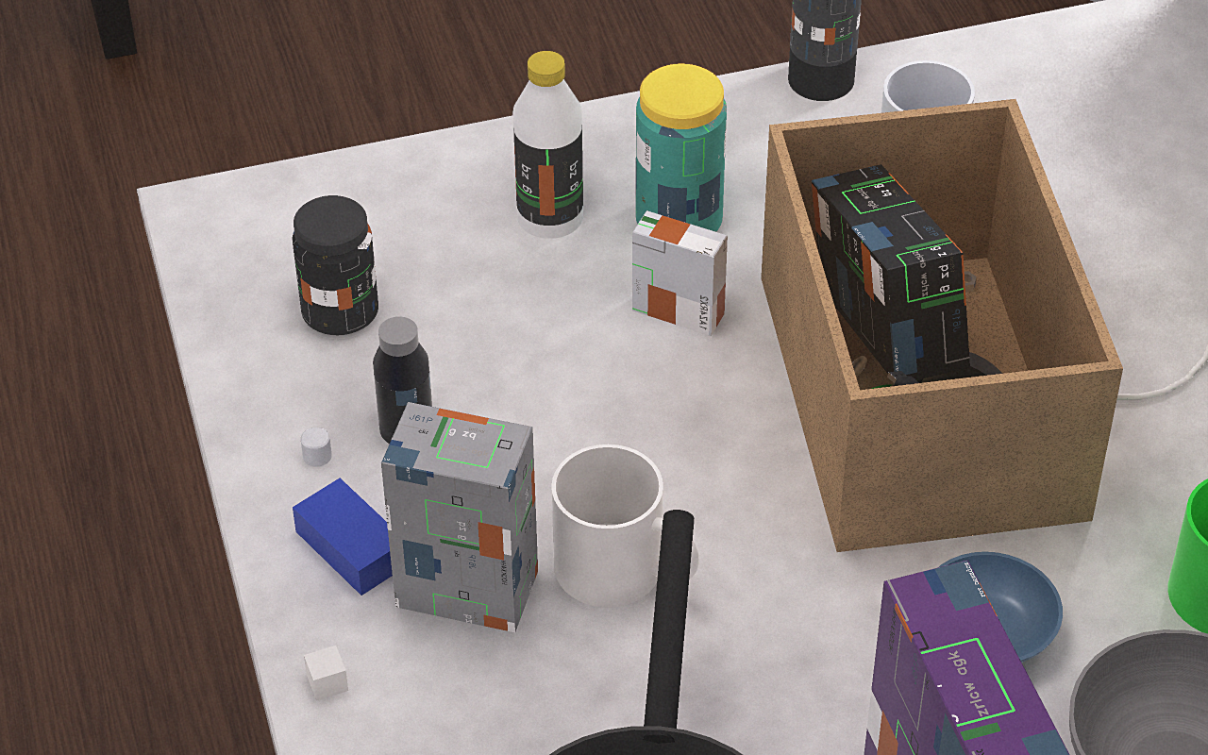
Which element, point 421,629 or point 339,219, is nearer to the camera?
point 421,629

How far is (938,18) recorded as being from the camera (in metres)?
3.879

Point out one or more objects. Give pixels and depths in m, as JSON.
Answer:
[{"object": "cube", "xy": [326, 673], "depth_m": 1.881}, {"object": "box", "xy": [892, 273], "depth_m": 1.922}]

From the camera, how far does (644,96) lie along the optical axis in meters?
2.126

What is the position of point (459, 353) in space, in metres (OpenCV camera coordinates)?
(-0.118, -0.020, 2.133)

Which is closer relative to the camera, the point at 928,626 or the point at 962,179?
the point at 928,626

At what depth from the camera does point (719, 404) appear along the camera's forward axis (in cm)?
209.2

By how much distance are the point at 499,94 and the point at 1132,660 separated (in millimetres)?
2062

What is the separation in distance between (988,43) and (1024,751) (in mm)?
1031

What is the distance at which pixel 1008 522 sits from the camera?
6.535 ft

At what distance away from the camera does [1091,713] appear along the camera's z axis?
1.851 metres

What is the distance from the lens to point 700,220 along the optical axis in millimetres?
2194

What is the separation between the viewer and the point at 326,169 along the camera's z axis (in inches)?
90.02

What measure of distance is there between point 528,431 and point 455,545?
102mm

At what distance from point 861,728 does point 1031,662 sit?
0.141 meters

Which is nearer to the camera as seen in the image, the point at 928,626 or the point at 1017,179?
the point at 928,626

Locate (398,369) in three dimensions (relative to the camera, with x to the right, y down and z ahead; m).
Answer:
(-0.157, -0.006, 2.002)

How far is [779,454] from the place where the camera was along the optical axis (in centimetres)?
205.5
